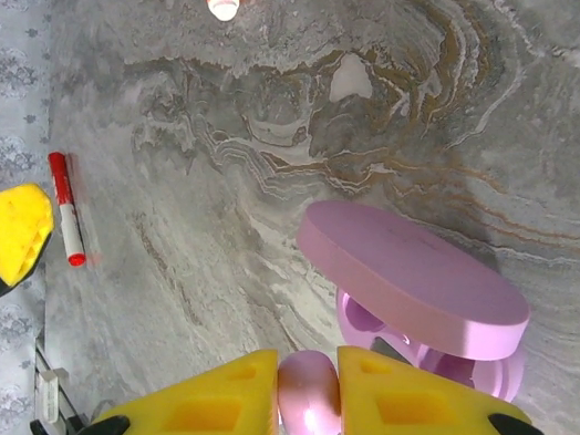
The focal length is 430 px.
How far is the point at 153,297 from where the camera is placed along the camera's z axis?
1.005ft

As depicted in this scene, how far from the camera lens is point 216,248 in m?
0.238

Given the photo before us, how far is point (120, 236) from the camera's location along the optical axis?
0.357 metres

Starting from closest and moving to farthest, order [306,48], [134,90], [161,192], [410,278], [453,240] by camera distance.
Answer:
[410,278], [453,240], [306,48], [161,192], [134,90]

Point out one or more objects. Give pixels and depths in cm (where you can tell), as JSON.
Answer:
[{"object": "pink earbud", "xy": [309, 394], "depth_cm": 8.4}, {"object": "pink charging case", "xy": [469, 366]}]

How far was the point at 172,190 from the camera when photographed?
28.1 centimetres

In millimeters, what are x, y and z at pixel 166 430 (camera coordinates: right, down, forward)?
(-18, 31, 64)

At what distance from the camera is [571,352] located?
0.346 ft

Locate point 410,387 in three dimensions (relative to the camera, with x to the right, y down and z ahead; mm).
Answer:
(20, 28, 72)

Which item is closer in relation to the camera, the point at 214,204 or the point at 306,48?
the point at 306,48

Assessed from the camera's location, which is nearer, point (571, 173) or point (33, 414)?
point (571, 173)

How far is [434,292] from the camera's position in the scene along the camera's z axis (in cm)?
8.5

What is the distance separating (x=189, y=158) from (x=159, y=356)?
139 millimetres

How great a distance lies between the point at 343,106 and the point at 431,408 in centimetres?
11.8

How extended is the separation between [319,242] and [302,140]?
0.294ft

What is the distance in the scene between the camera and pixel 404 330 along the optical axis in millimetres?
83

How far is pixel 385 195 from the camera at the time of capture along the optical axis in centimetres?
14.9
